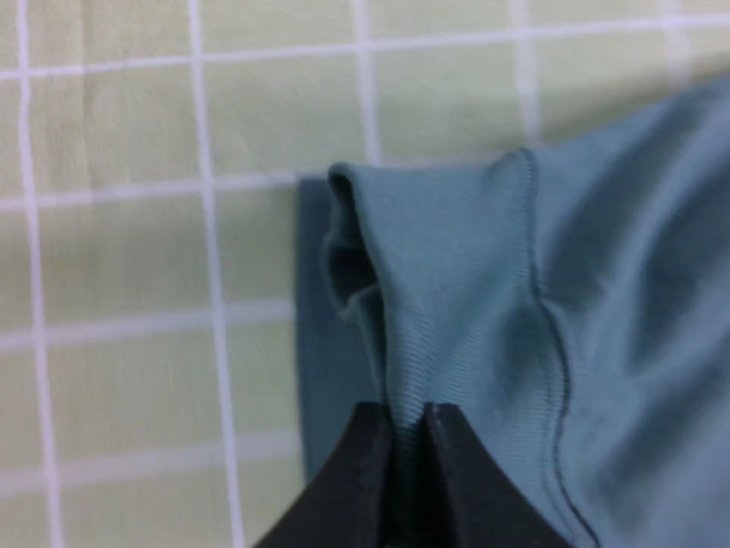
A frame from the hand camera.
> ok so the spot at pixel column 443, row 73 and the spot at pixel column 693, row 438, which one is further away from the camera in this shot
Checking the spot at pixel column 443, row 73 against the spot at pixel column 693, row 438, the farther from the camera turns out to be the spot at pixel column 443, row 73.
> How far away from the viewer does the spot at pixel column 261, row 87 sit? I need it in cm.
The estimated depth of the spot at pixel column 261, row 87 from the camera is 21.3 cm.
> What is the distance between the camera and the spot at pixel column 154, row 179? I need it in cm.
Seen from the camera, the spot at pixel column 154, row 179 lies at a depth of 20.7 cm.
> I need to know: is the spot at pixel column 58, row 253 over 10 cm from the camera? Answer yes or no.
Yes
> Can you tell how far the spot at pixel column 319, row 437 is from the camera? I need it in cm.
The spot at pixel column 319, row 437 appears at a camera distance of 19.7 cm.
